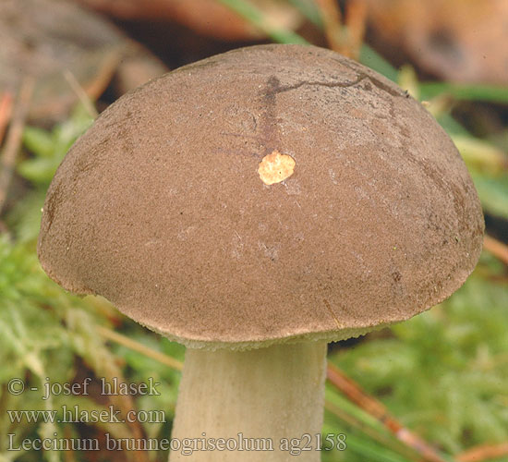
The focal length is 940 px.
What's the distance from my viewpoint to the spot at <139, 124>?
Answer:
16.5 centimeters
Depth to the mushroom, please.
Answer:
15.2 centimeters
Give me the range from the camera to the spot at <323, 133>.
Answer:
16.1 centimeters
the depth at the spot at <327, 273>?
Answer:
15.1 centimeters
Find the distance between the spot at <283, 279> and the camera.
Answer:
15.0 centimeters
